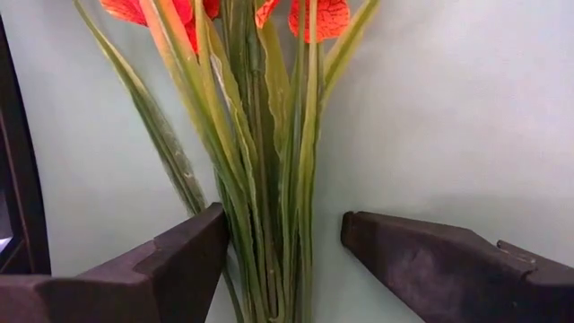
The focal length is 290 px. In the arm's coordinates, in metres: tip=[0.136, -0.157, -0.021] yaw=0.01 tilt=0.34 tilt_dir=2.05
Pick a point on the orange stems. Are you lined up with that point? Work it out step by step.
Orange stems: at (260, 179)
Going straight down, the gripper lands at: (316, 214)
Offset right in the picture ≈ -0.017 m
Offset up in the picture ≈ 0.015 m
Picture right, in the arm's axes = (cos(yaw), sin(yaw)) = (cos(0.01), sin(0.01)) = (1.000, 0.010)
Picture up, in the arm's axes = (-sin(yaw), cos(yaw)) = (-0.010, 1.000)
Move = offset right × picture right + offset up × picture up = -0.017 × (1.000, 0.010) + 0.015 × (-0.010, 1.000) = (-0.017, 0.015) m
Goal = tip + move = (0.136, -0.157) + (-0.017, 0.015) = (0.119, -0.142) m
Length of the move = √((-0.017)² + 0.015²) = 0.023 m
Lined up (within 0.02 m)? 0.023 ≥ 0.02, so no
